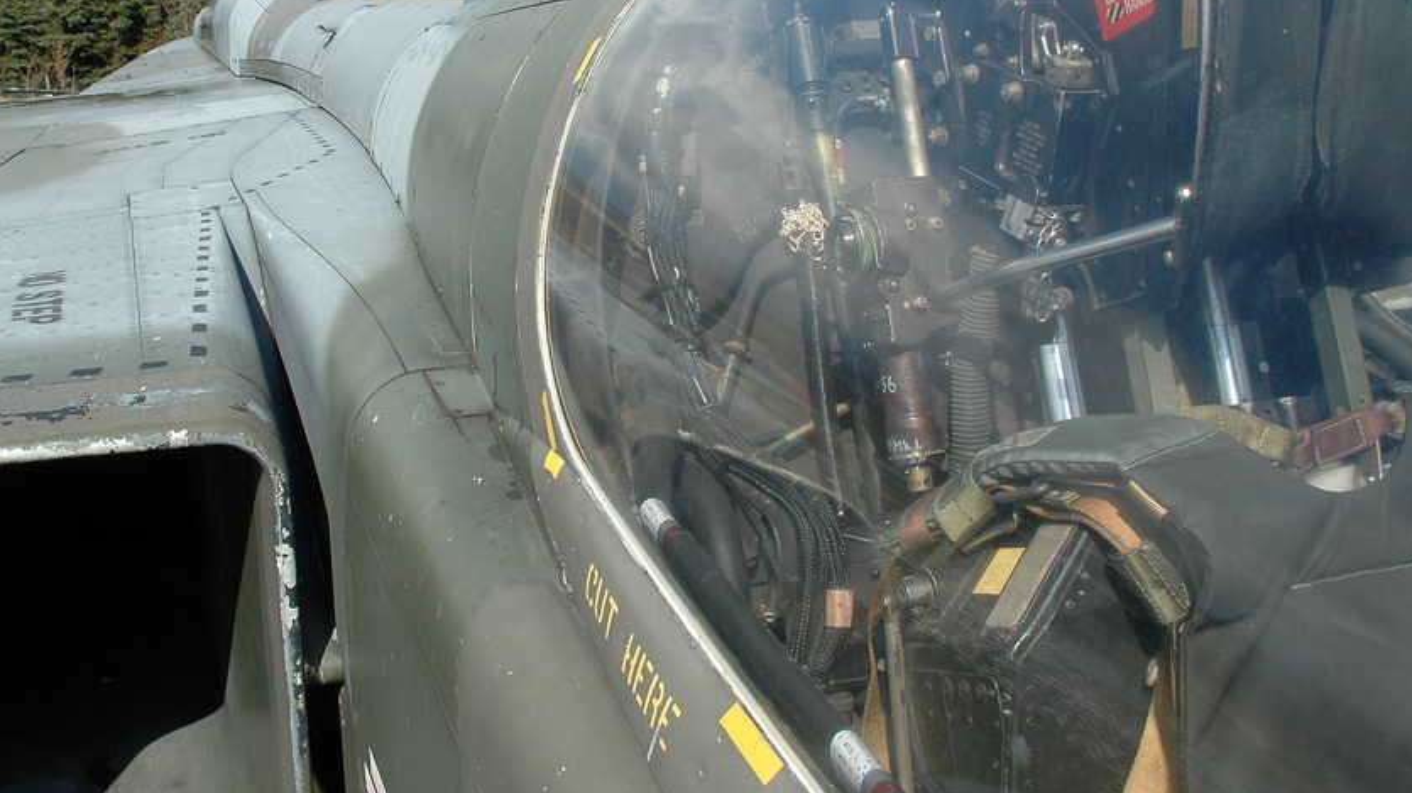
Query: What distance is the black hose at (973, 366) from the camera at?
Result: 34.4 inches
